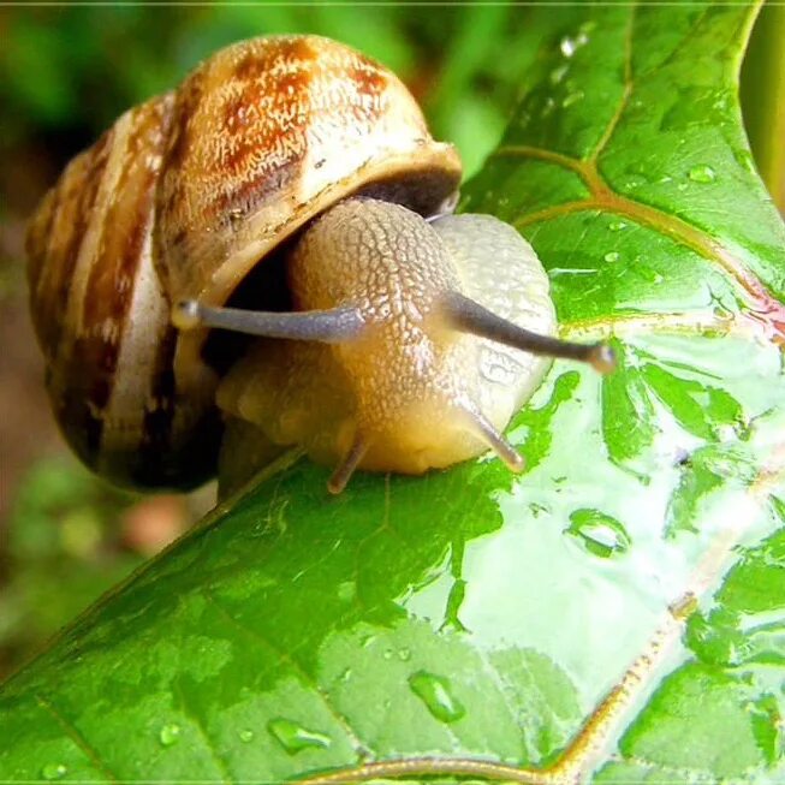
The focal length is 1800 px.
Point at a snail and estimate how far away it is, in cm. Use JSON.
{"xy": [281, 280], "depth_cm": 10.4}
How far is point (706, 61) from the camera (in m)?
0.101
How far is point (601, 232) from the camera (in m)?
0.095
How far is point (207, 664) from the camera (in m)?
0.080
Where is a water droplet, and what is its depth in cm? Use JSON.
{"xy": [599, 533], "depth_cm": 8.3}
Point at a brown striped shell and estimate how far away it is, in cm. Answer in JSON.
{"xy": [204, 235], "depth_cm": 9.9}
